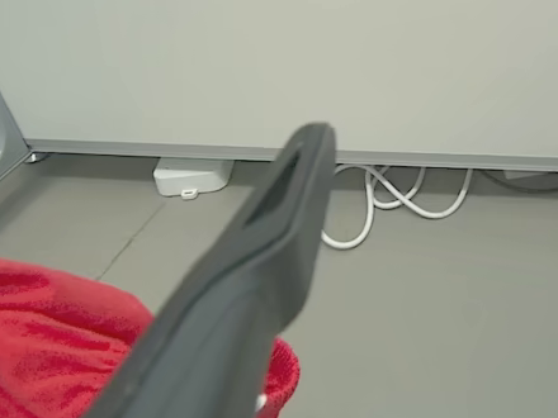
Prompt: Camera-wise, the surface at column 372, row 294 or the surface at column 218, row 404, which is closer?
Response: The surface at column 218, row 404.

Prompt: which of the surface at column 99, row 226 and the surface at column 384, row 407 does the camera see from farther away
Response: The surface at column 99, row 226.

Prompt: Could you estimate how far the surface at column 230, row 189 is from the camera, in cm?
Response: 90.5 centimeters.

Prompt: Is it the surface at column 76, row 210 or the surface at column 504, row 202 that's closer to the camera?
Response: The surface at column 504, row 202.

